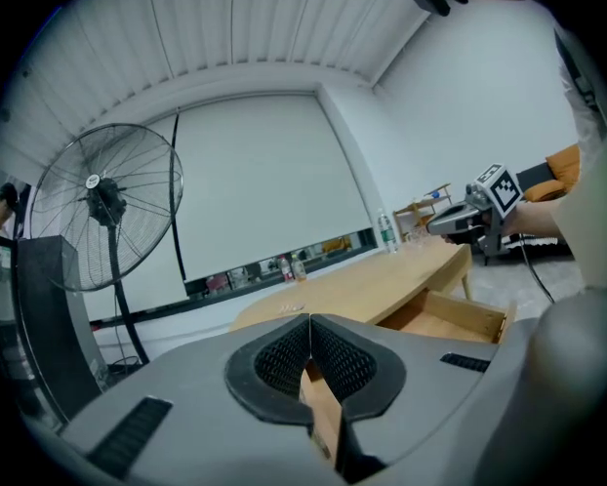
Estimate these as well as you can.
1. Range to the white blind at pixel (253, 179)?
118.3 centimeters
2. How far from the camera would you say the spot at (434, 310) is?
26.4 centimeters
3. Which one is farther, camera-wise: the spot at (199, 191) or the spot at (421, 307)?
the spot at (199, 191)
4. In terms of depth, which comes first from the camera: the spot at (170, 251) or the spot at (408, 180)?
the spot at (170, 251)
